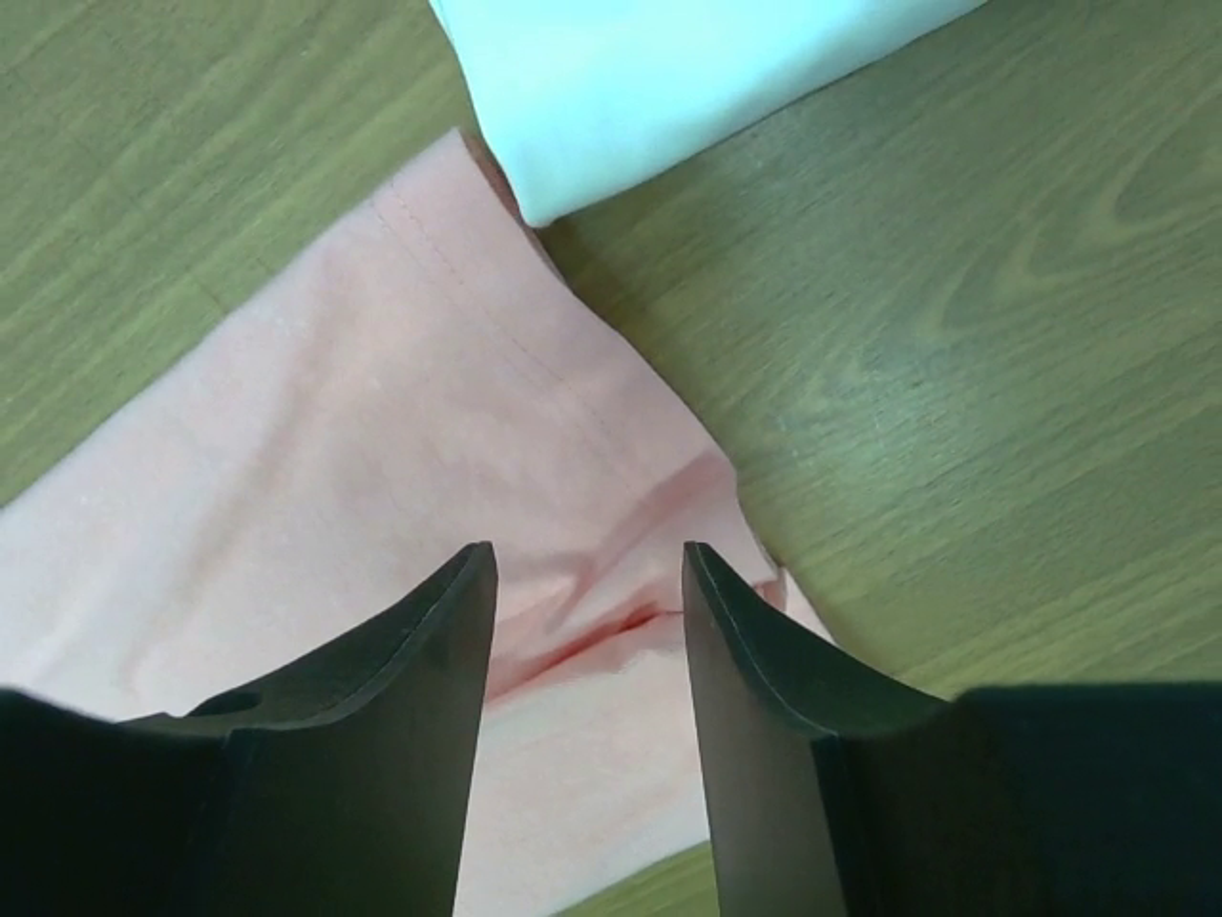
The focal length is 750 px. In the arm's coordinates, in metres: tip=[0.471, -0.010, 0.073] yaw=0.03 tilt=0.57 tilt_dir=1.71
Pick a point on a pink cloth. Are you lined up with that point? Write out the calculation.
Pink cloth: pixel (413, 400)
Going straight down, the gripper lands at: (608, 472)
Gap right in the picture ≈ -0.050 m
Gap up in the picture ≈ 0.021 m
Picture right, in the arm's axes = (cos(yaw), sin(yaw)) = (cos(0.03), sin(0.03)) = (1.000, 0.030)
Picture up, in the arm's axes = (-sin(yaw), cos(yaw)) = (-0.030, 1.000)
Move = gap right * picture right + gap up * picture up = -0.050 * (1.000, 0.030) + 0.021 * (-0.030, 1.000) = (-0.051, 0.019) m
Goal = tip + move = (0.471, -0.010) + (-0.051, 0.019) = (0.420, 0.009) m
Distance to move = sqrt((-0.051)^2 + 0.019^2) = 0.054 m
Lined up (within 0.02 m)? 0.054 >= 0.02, so no
